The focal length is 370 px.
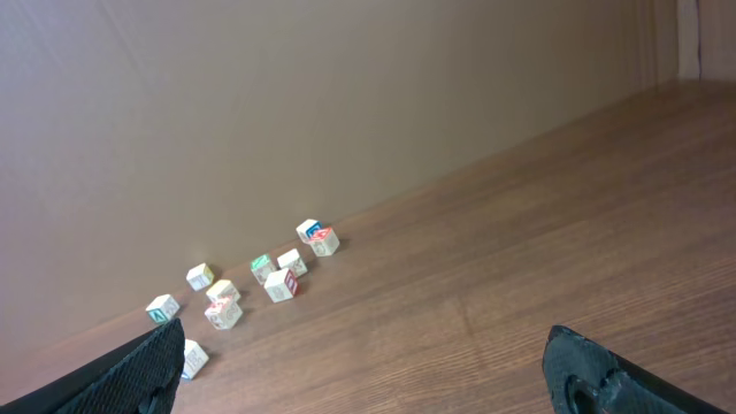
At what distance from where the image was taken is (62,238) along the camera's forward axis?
614mm

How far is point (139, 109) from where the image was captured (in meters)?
0.546

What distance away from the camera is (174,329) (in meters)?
0.091

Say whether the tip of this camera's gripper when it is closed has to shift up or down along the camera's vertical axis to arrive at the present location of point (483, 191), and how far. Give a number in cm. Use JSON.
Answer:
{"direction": "up", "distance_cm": 5.5}

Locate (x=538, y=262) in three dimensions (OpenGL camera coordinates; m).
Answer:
(0.172, -0.056, -0.367)

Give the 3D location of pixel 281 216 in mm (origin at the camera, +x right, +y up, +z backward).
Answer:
(-142, -19, -637)

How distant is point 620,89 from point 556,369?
675 mm

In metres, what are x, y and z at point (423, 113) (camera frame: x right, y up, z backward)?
(0.094, 0.146, -0.590)

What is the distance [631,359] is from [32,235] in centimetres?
81.1

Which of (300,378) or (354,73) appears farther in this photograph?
(354,73)

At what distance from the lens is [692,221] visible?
1.090 feet

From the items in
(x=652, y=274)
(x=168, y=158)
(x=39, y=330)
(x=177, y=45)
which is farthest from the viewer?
(x=39, y=330)

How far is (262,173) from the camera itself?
1.978 feet

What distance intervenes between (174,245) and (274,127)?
274 millimetres

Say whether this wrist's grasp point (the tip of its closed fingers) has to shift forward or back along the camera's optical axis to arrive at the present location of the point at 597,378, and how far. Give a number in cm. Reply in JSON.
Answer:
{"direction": "back", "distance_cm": 2.1}

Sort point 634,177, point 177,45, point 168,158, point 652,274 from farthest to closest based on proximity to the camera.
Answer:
point 168,158 > point 177,45 > point 634,177 > point 652,274

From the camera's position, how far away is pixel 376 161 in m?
0.614

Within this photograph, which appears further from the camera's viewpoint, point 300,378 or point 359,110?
point 359,110

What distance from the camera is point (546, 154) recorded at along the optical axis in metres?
0.551

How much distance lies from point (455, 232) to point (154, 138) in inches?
18.33

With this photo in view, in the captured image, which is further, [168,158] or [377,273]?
[168,158]

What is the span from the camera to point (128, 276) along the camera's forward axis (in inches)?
25.70

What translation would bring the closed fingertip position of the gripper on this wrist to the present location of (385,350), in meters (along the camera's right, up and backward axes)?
(0.020, -0.101, -0.255)

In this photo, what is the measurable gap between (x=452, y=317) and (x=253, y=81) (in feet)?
1.400

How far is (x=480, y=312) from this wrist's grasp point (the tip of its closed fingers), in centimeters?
27.8

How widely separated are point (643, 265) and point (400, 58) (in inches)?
15.95

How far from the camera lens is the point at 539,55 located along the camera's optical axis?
571mm
